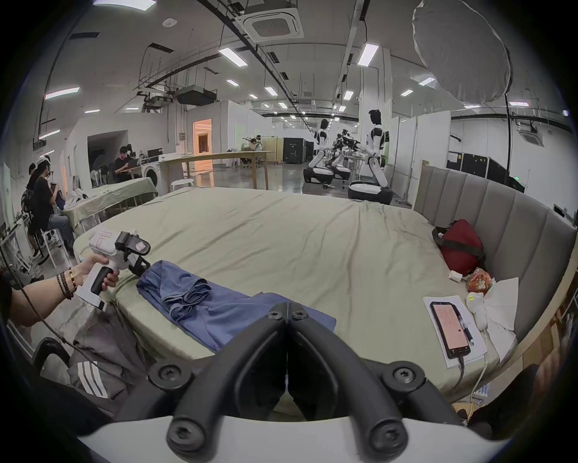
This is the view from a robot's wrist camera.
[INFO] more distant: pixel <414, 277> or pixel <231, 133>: pixel <231, 133>
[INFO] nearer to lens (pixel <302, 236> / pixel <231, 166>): pixel <302, 236>
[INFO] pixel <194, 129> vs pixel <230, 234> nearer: pixel <230, 234>
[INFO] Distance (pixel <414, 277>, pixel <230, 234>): 0.6 m
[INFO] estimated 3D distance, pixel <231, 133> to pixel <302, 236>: 7.4 m
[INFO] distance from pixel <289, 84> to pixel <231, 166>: 4.9 m
